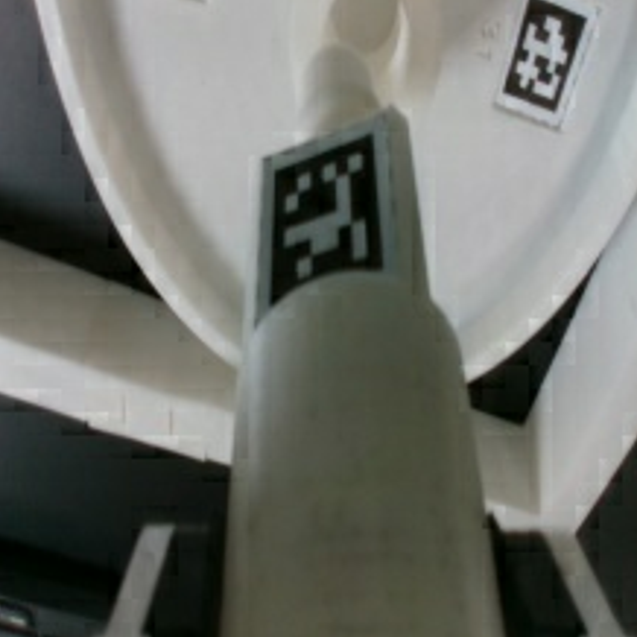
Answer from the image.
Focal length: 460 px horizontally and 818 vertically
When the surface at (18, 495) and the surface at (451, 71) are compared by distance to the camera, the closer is the surface at (451, 71).
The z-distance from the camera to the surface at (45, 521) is 28 centimeters.
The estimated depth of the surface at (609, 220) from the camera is 17 centimeters.
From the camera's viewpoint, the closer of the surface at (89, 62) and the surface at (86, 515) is the surface at (89, 62).
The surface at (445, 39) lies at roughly 16 centimeters from the camera.
